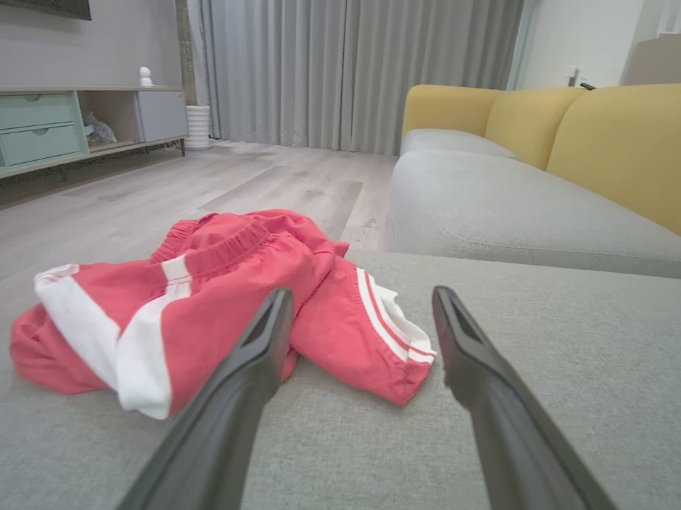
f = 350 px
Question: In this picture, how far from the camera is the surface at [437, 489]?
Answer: 6.5 inches, roughly.

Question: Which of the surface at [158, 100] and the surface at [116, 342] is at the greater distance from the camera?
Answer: The surface at [158, 100] is more distant.

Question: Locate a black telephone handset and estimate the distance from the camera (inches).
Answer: I don't see the black telephone handset anywhere in the frame.

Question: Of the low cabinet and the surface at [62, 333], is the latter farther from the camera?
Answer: No

